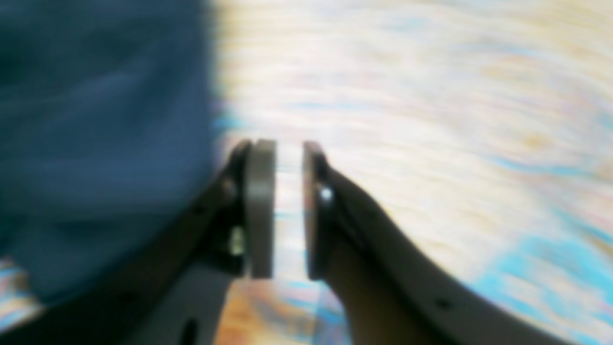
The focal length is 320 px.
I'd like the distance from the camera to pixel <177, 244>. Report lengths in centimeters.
7.0 centimeters
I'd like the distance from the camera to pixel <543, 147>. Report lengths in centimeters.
21.7 centimeters
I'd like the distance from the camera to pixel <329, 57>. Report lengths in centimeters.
24.5 centimeters
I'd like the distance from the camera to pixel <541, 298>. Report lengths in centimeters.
19.3 centimeters
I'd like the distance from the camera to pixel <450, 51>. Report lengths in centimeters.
24.0 centimeters
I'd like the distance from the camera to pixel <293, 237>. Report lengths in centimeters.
21.0 centimeters
